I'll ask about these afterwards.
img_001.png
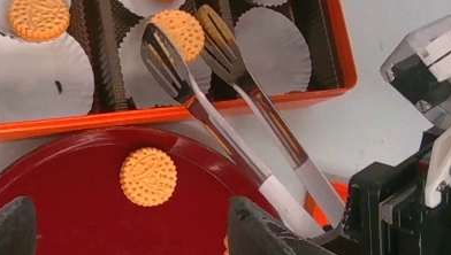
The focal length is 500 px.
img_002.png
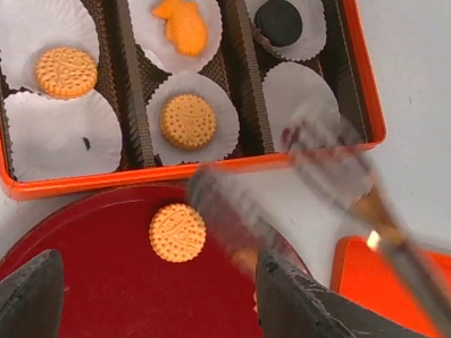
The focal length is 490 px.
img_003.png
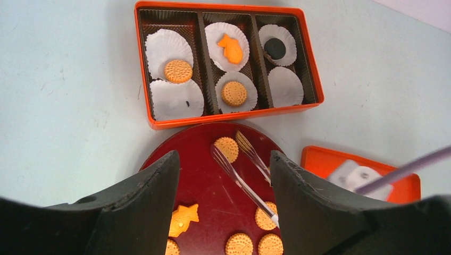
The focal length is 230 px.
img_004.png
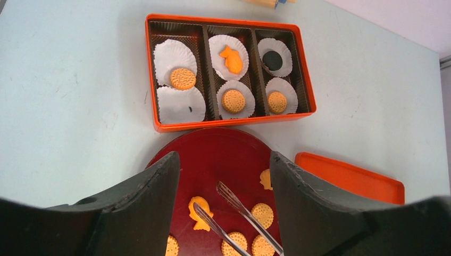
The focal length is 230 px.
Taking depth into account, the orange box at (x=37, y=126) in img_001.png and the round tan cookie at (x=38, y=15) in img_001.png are 3.9 in apart.
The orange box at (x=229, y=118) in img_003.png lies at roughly 15.1 in from the camera.
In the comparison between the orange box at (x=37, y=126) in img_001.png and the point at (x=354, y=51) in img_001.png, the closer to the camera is the orange box at (x=37, y=126) in img_001.png.
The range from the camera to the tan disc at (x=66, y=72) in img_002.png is 14.8 in.
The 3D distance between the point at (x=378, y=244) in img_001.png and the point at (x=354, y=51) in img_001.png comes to 12.8 in.
